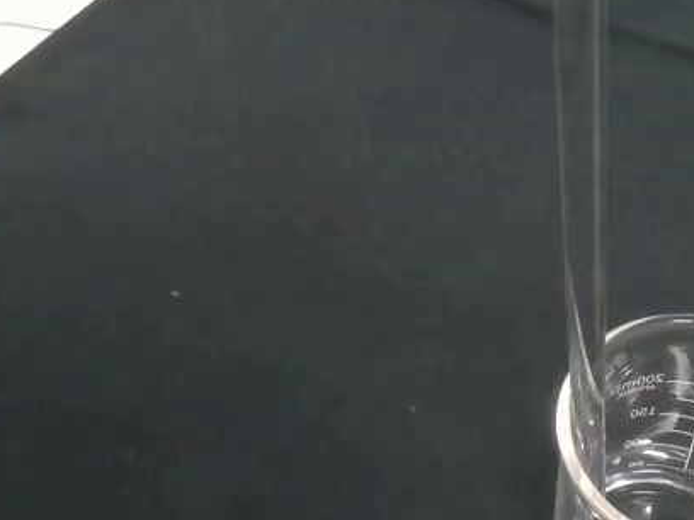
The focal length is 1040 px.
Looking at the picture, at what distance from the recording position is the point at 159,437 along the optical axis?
0.370 metres

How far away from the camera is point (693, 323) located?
0.259 m

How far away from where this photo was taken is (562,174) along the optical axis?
0.427 metres

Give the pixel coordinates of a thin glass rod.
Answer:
(580, 143)

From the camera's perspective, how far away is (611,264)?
1.314 ft

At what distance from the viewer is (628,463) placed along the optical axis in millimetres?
303

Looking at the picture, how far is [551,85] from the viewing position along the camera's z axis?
47.2 centimetres

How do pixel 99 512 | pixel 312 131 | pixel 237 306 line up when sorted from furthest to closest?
1. pixel 312 131
2. pixel 237 306
3. pixel 99 512

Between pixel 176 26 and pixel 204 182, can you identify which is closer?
pixel 204 182

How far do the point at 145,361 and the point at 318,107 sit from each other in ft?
0.494

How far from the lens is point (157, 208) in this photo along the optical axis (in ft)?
1.462

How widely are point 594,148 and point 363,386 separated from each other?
0.496ft

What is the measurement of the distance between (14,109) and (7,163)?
37 mm

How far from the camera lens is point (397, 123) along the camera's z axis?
0.466 meters

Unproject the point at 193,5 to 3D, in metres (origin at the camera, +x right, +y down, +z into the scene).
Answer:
(-0.077, -0.129, 0.539)

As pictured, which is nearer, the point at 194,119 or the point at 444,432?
the point at 444,432

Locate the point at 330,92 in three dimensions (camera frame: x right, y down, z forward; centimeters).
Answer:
(-0.7, -7.8, 48.5)

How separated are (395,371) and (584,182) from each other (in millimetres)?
121
